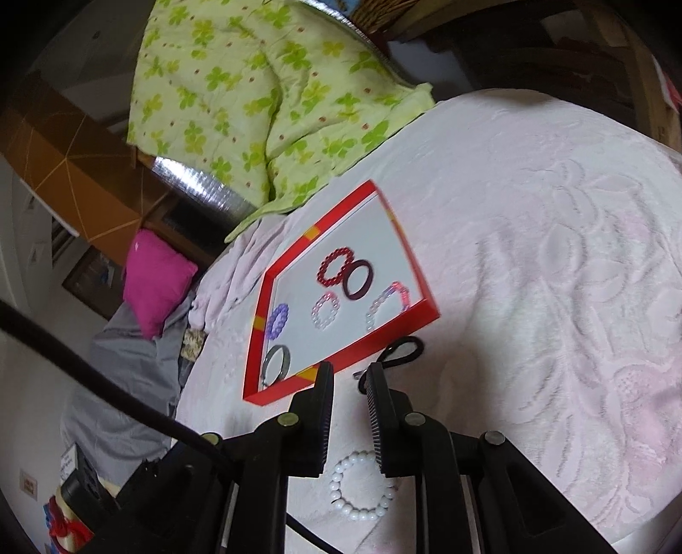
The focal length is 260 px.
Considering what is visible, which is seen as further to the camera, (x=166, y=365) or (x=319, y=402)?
(x=166, y=365)

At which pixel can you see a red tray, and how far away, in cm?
(422, 318), 21.0 cm

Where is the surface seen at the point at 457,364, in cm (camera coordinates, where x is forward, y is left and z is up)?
(17.9, -8.3, -4.8)

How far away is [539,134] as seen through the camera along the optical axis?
0.217 meters

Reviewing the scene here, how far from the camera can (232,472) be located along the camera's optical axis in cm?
6.0

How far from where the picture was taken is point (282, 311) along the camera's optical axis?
0.392 m

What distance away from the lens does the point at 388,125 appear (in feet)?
1.715

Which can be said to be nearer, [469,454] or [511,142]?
[469,454]

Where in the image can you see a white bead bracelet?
(361, 486)

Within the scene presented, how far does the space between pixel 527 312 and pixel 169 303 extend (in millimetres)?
1044

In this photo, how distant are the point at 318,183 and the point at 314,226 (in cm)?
30.3

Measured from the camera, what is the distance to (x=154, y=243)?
0.813 meters

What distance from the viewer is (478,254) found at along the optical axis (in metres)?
0.218

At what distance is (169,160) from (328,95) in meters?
0.748

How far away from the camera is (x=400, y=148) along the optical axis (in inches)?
18.11

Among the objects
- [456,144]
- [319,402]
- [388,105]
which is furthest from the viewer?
[388,105]

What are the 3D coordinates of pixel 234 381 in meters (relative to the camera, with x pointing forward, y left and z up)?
(0.428, 0.201, -0.145)

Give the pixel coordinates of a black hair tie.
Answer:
(399, 354)

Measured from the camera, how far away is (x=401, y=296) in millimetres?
250

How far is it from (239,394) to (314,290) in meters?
0.216
